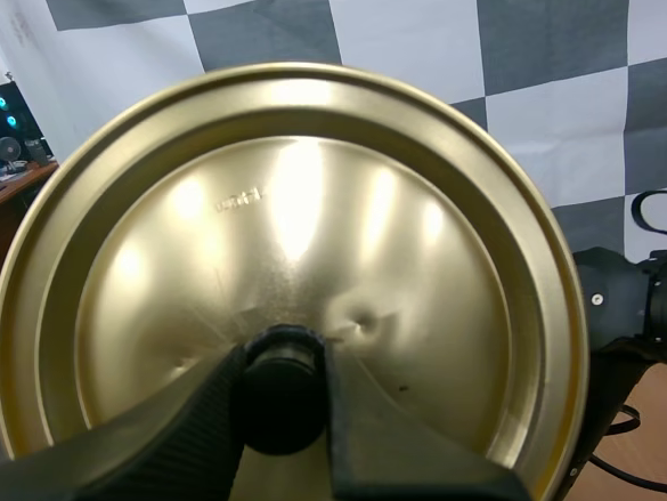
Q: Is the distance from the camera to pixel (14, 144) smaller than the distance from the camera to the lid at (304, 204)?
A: no
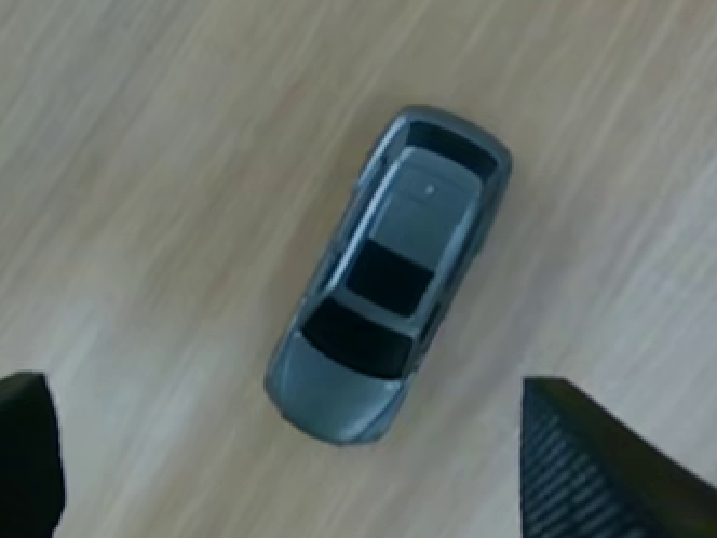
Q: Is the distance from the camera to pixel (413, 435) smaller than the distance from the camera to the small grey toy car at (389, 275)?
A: no
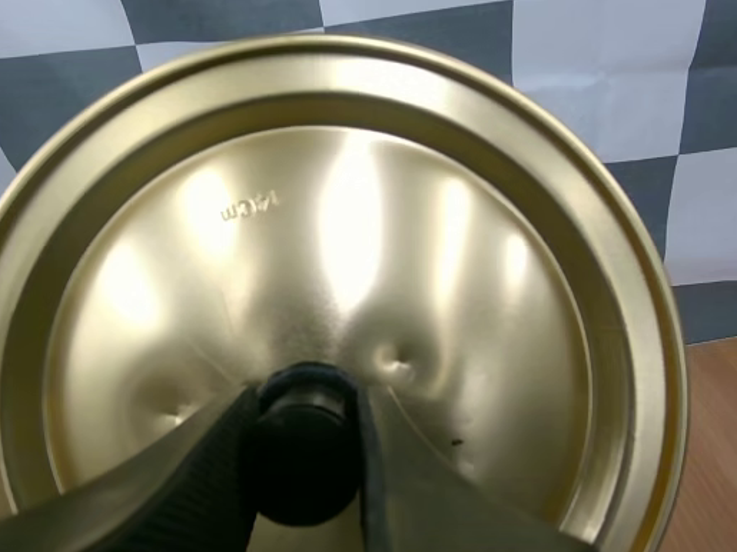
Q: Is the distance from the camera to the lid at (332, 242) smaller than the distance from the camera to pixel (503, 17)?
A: yes
